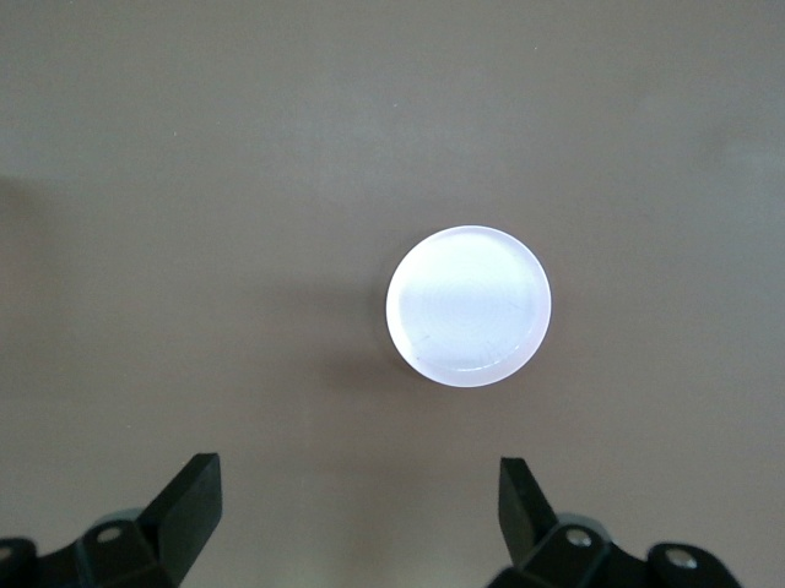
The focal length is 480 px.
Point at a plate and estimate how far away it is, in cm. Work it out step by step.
Position in the image: (470, 290)
Edges: (386, 306), (550, 306)
Size in pixels = 550 - 386 = 164 px
Physical size ~ 18.3 cm
Depth = focal length * physical size / size in pixels = 480 * 18.3 / 164 = 53.6 cm
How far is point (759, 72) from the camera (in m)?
0.505
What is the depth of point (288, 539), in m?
0.600
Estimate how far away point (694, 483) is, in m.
0.588
